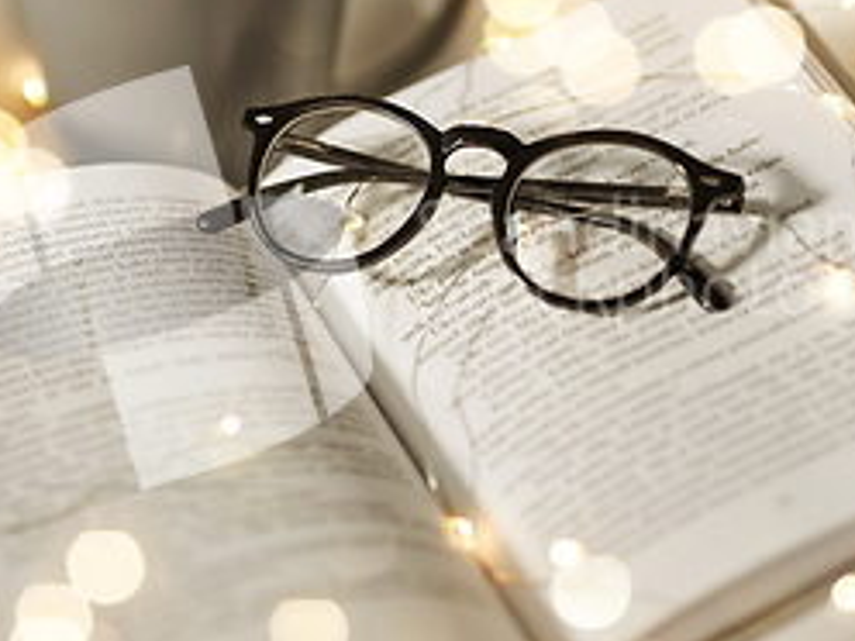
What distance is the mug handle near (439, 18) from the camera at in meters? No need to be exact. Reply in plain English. The depth is 0.51 m.
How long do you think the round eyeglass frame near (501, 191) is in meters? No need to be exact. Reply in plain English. Maybe 0.12 m.
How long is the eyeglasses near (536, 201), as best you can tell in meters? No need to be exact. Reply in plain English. 0.13 m, roughly.
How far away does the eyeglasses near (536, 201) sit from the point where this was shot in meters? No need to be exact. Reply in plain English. 0.40 m.
